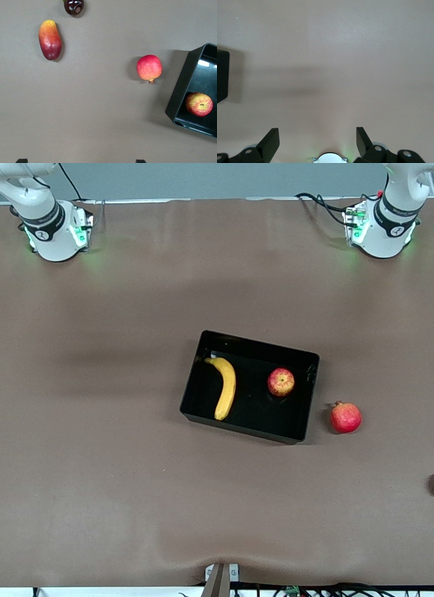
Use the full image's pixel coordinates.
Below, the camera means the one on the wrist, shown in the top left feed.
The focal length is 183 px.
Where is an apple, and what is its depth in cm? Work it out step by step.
Location: (198, 104)
Opposite edges: (194, 114), (204, 94)
Size in the image = sqrt((204 - 194)**2 + (114 - 94)**2) = 22 px
Actual size ~ 6.8 cm
Depth = focal length * actual size / size in the image = 183 * 6.8 / 22 = 56.6 cm
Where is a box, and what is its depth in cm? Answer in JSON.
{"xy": [183, 86], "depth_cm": 53.8}
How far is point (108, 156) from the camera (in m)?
0.659
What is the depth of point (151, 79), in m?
0.556
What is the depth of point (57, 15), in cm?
58.7
